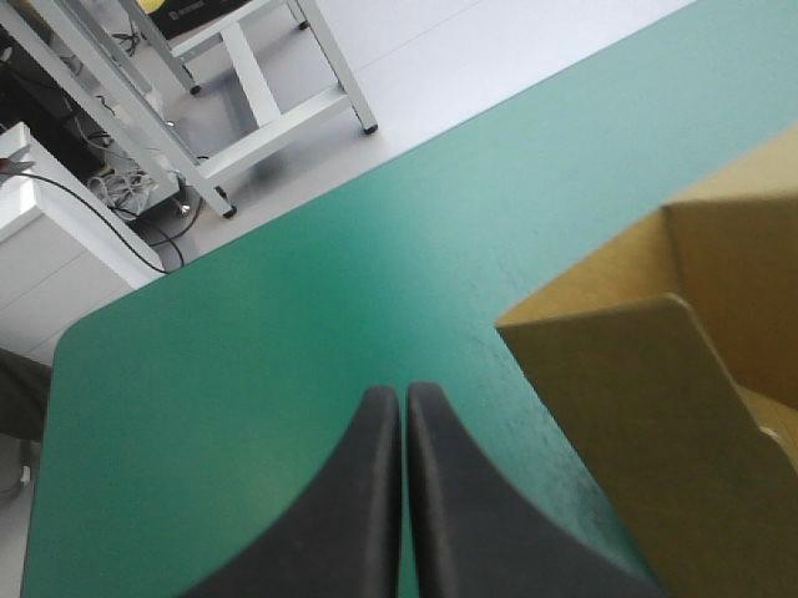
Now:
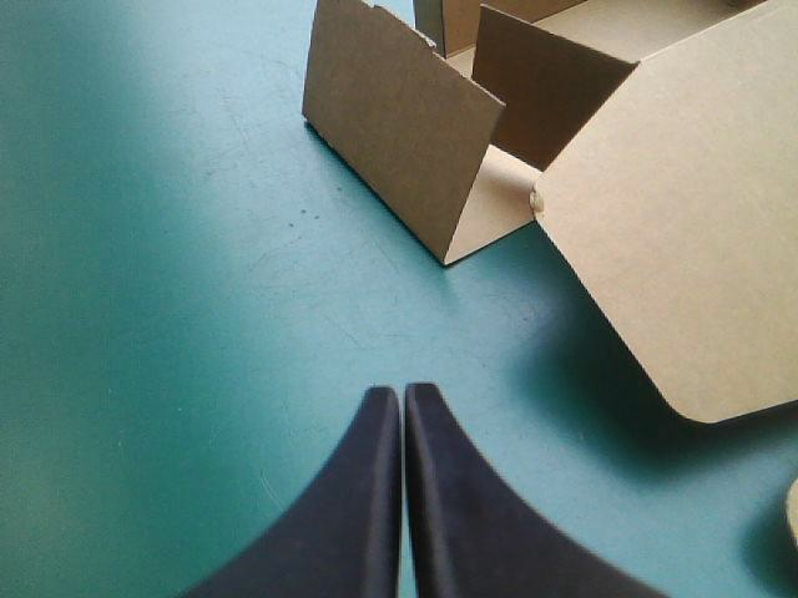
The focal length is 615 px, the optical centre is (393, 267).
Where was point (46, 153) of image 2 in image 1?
[270, 492]
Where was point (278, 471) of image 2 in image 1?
out of view
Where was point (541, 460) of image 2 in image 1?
out of view
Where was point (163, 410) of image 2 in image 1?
out of view
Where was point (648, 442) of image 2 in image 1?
out of view
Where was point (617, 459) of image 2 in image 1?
out of view
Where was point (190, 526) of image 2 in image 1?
out of view
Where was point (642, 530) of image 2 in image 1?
out of view
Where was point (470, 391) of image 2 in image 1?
out of view
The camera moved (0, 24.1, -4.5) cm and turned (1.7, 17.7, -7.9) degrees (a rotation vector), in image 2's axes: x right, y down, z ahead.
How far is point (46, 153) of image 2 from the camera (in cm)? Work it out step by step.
Match in image 1: (270, 492)
Lens distortion: small
Corrected for the turn = (270, 492) rotated by (-1.7, -17.7, 7.9) degrees = (12, 508)
Parallax in y = 508 − 153 = 355 px
Pixels from centre = 508 − 267 = 241 px
Depth = (focal length × move down − pixels from centre × move ahead) ÷ parallax = (615 × 24.1 − 241 × (-4.5)) ÷ 355 = (14821.5 − (-1084.5)) ÷ 355 = 15906 ÷ 355 = 44.8 cm
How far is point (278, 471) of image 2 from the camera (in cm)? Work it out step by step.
Match in image 1: out of view, so can't triangulate
Depth by eye ≈ 28.5 cm
